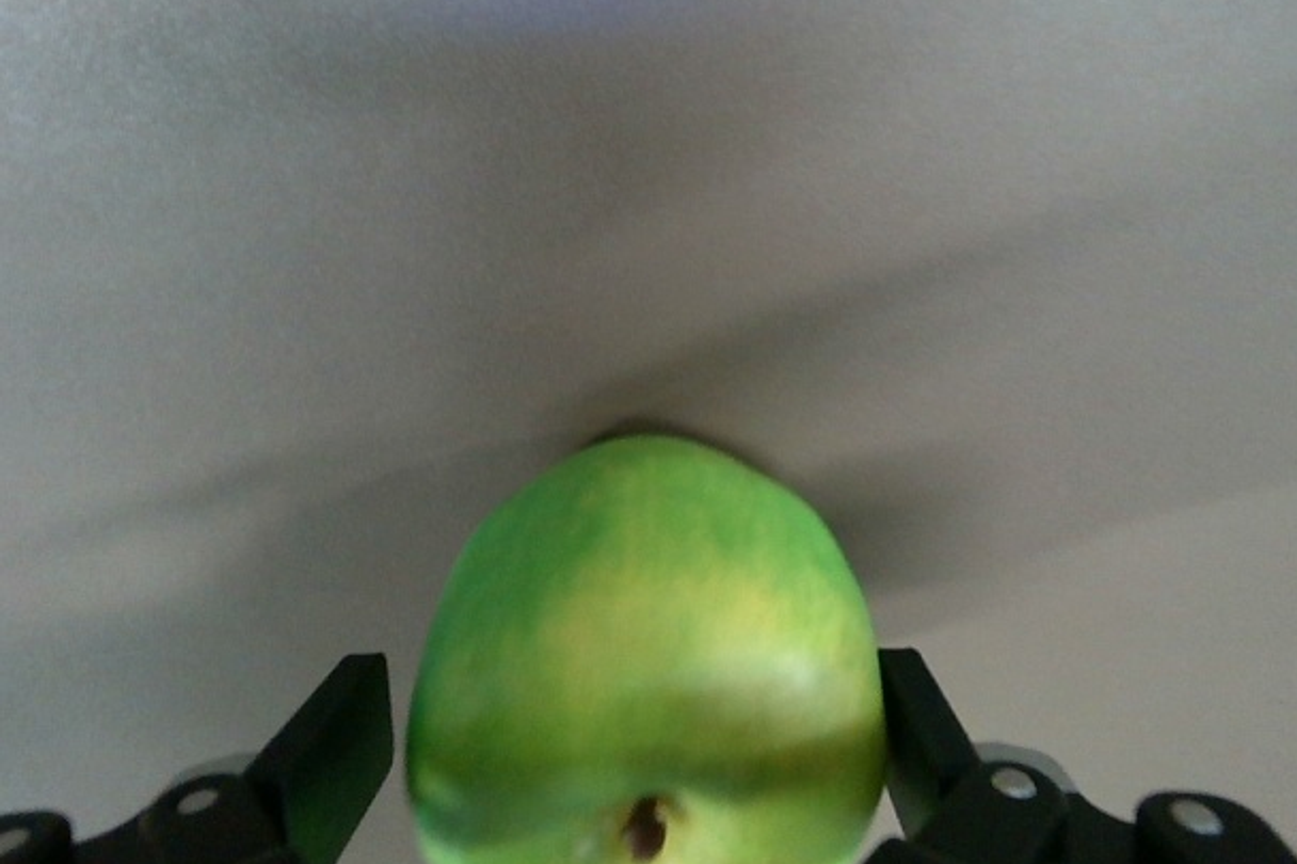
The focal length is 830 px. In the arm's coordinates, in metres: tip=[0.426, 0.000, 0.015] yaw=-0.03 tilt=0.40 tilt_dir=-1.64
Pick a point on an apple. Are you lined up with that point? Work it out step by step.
Apple: at (647, 698)
Going straight down, the gripper lands at: (639, 580)
Error right in the image ≈ 0.006 m
Error up in the image ≈ 0.036 m (measured in the arm's xy plane; from this camera angle, the point appears below the landing spot)
Image right, in the arm's axes = (cos(yaw), sin(yaw)) = (cos(-0.03), sin(-0.03)) = (1.000, -0.030)
Image up, in the arm's axes = (-sin(yaw), cos(yaw)) = (0.030, 1.000)
Move = error right · image right + error up · image up = 0.006 · (1.000, -0.030) + 0.036 · (0.030, 1.000) = (0.007, 0.036) m
Goal = tip + move = (0.426, 0.000) + (0.007, 0.036) = (0.433, 0.036) m
Distance to move = √(0.007² + 0.036²) = 0.037 m
Lined up (within 0.02 m)? 0.037 ≥ 0.02, so no
